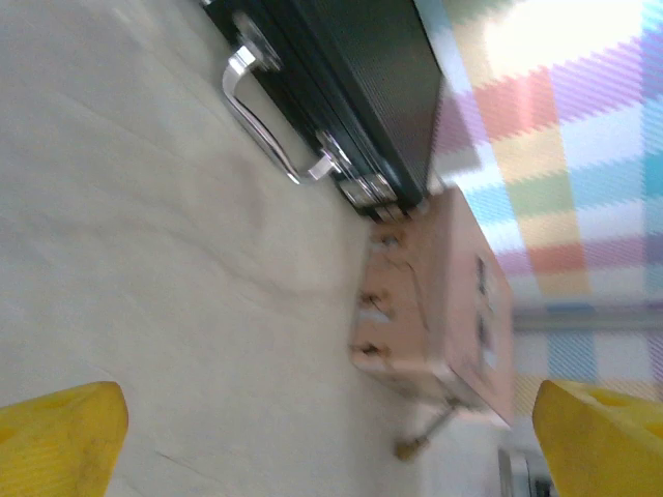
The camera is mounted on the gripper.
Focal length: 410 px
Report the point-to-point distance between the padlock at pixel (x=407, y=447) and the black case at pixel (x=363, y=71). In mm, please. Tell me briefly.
About 344mm, straight-line.
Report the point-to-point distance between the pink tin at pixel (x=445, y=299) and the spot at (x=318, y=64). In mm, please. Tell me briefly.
About 200mm, straight-line.
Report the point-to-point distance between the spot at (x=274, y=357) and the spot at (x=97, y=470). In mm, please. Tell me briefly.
About 194mm, straight-line.
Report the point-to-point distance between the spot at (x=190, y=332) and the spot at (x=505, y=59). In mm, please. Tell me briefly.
About 469mm, straight-line.
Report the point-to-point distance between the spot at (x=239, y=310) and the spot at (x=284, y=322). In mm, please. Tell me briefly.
About 44mm, straight-line.
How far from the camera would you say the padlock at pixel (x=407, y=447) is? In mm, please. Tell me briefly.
398mm or so.
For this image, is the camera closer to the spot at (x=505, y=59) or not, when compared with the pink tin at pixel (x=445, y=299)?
Nope.
